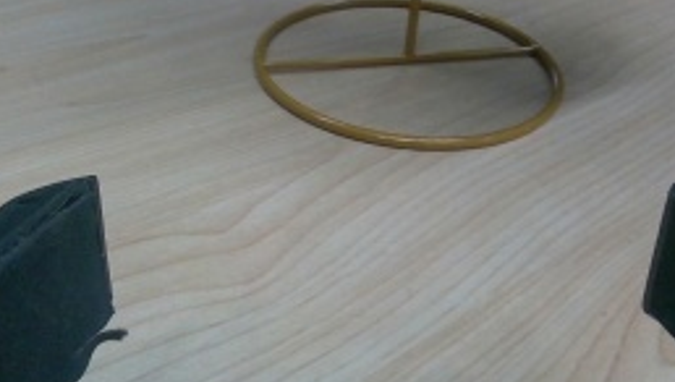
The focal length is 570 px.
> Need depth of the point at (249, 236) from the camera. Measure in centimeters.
The point at (249, 236) has a depth from the camera of 19.6 centimeters.
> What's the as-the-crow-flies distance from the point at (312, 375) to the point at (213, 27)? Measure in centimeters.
The segment joining the point at (312, 375) and the point at (213, 27) has a length of 23.2 centimeters.
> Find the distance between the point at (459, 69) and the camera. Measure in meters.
The point at (459, 69) lies at roughly 0.300 meters from the camera.
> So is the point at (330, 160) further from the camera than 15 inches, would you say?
No
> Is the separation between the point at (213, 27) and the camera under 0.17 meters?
No
